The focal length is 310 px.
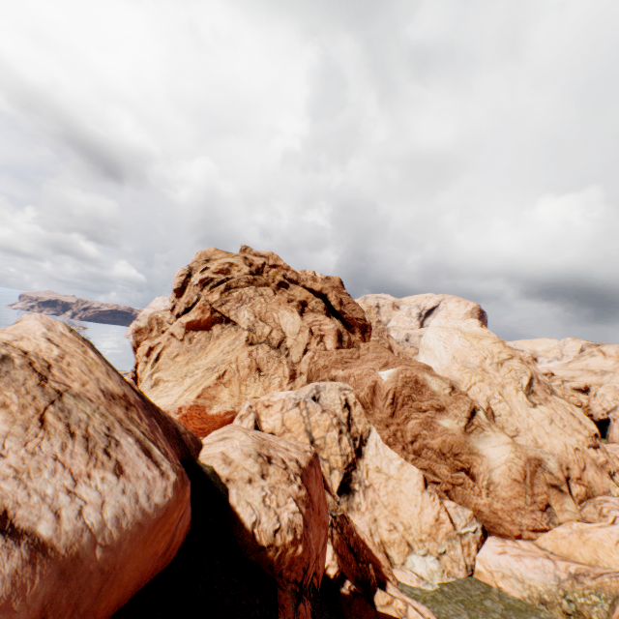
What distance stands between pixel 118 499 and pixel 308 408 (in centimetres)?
2577

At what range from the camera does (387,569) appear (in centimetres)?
1970

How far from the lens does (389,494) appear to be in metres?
24.5

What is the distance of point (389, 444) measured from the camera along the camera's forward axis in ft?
89.9

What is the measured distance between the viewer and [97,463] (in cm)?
349

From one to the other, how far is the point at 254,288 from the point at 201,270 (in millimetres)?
7530

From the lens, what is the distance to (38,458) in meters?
3.13

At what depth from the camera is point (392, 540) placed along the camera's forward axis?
22.0 meters

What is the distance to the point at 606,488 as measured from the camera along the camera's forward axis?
26906mm

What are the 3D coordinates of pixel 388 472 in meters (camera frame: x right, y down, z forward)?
(6.62, 13.69, 26.00)

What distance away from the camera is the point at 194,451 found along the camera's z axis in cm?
782

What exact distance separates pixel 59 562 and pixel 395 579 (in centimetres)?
2324

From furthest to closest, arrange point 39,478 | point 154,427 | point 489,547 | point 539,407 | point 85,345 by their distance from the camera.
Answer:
point 539,407 > point 489,547 > point 85,345 > point 154,427 > point 39,478

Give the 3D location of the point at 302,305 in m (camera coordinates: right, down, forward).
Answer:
(-1.06, -0.64, 45.34)

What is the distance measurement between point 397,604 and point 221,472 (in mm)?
16563

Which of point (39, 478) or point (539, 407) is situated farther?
point (539, 407)

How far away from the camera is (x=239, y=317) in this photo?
39125 millimetres

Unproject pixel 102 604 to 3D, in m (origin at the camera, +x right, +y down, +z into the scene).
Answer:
(-1.90, 2.70, 2.84)

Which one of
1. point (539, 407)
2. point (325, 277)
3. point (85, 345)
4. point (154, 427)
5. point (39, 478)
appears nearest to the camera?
point (39, 478)

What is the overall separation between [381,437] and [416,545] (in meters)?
7.92

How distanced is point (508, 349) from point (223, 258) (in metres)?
38.6

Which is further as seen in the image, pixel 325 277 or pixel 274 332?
pixel 325 277

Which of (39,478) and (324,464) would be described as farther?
(324,464)
